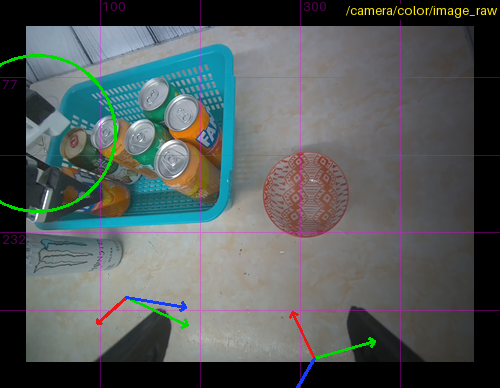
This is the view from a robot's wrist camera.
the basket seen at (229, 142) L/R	left
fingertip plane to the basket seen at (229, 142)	19.0 centimeters
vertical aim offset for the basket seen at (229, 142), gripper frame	4.5 centimeters up
